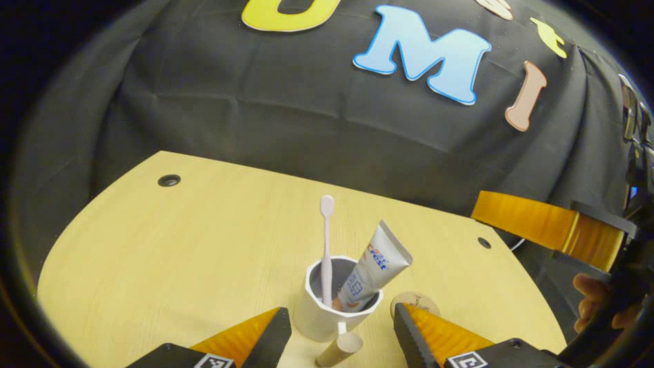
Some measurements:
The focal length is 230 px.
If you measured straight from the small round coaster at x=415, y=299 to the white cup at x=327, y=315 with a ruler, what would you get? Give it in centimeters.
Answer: 20.8 centimeters.
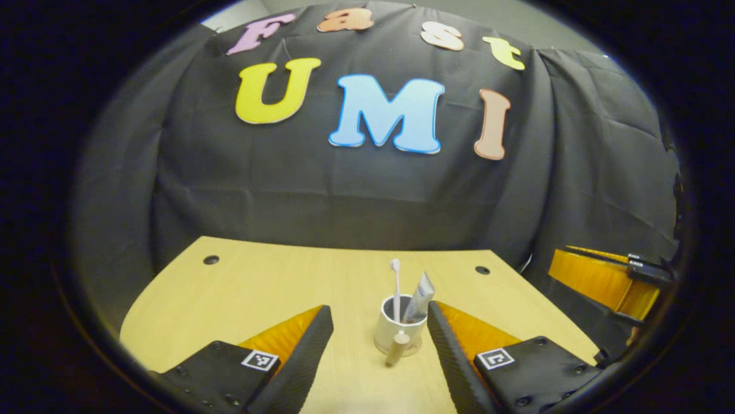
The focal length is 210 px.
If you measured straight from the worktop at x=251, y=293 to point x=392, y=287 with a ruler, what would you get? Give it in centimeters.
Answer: 37.0 centimeters.
